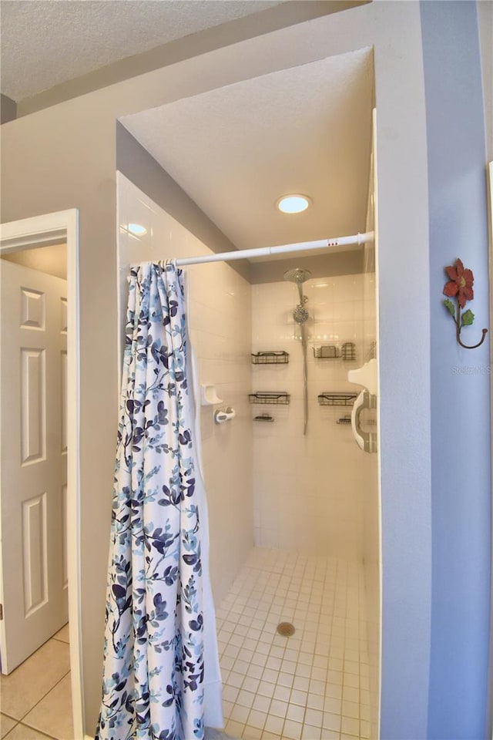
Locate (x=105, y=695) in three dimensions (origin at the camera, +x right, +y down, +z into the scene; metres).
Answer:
(-0.48, 1.09, 1.02)

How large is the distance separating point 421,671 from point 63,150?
2140 mm

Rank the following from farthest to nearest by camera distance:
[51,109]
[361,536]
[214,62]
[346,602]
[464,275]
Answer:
[361,536] > [346,602] > [51,109] > [214,62] > [464,275]

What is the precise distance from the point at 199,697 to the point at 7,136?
2.31 m

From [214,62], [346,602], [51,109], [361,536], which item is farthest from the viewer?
[361,536]

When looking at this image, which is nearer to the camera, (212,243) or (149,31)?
(149,31)

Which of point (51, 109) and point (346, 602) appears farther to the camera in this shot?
point (346, 602)

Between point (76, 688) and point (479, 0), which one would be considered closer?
point (479, 0)

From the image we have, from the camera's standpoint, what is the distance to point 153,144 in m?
1.30

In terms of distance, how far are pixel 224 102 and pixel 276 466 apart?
2.31m

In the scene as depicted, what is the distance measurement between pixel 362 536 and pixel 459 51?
2.55 metres

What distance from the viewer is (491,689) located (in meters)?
0.80

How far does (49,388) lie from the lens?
183 centimetres

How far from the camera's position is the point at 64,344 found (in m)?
1.91

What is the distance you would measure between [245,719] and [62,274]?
8.23 ft

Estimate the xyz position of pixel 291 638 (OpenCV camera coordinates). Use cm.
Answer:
(24, 146, 164)

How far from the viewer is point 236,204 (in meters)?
1.77

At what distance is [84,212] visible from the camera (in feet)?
3.93

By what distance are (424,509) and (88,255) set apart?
4.70ft

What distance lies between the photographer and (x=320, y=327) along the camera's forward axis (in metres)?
2.41

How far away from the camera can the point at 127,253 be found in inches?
47.6

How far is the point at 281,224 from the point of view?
2016 millimetres

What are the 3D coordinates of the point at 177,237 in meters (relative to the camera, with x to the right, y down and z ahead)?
(-0.36, -0.68, 1.56)
